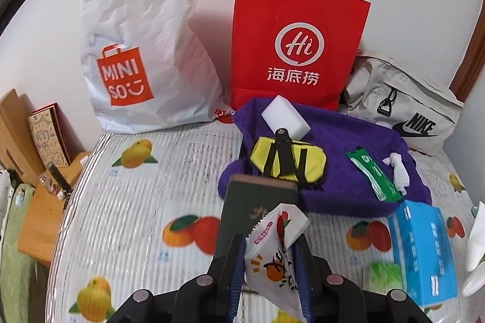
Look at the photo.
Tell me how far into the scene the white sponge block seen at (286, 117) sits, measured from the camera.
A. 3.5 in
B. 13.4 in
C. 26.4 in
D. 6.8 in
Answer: B
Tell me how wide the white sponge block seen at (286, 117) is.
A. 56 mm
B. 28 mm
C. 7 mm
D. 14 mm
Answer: A
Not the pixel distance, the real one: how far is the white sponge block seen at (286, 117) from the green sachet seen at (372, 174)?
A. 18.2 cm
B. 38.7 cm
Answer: A
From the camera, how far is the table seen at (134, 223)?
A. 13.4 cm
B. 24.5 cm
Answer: B
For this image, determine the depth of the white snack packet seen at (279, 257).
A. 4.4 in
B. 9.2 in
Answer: A
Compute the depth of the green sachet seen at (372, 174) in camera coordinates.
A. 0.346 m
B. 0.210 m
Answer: A
